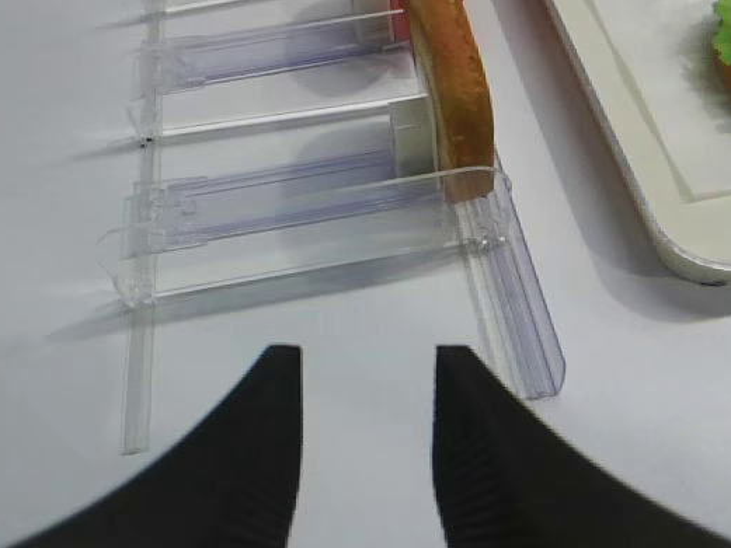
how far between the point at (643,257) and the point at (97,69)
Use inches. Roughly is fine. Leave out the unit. 12
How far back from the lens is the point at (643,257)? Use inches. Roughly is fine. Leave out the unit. 12
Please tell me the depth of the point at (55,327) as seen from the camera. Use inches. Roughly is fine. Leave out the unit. 12
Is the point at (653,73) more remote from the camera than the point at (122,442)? yes
